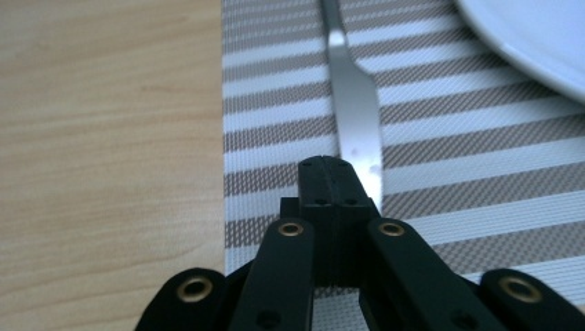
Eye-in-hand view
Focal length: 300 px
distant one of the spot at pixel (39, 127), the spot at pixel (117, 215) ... The spot at pixel (39, 127).
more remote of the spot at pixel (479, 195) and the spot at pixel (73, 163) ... The spot at pixel (73, 163).
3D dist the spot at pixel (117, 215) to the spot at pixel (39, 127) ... 8.0 centimeters.
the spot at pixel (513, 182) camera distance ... 11.9 centimeters.
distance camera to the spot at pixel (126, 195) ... 13.5 centimeters.
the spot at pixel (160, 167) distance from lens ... 14.0 centimeters.
